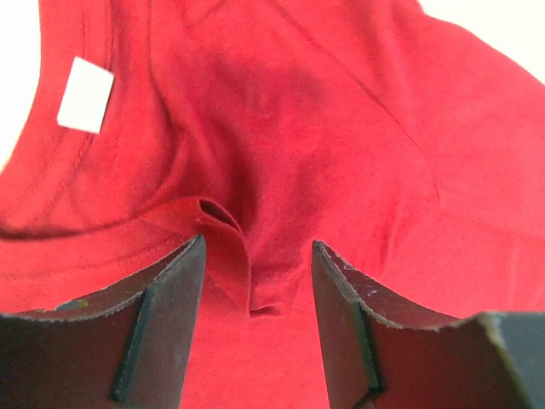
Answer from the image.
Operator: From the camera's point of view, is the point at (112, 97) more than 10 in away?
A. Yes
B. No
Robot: B
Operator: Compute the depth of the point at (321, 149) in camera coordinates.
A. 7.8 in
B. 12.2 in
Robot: A
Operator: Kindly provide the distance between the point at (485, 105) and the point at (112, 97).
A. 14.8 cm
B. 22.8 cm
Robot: B
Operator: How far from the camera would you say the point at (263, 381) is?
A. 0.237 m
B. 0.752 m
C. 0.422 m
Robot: A
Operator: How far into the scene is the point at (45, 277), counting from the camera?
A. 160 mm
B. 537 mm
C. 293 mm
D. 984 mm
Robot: A
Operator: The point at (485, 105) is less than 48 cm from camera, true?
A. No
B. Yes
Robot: B
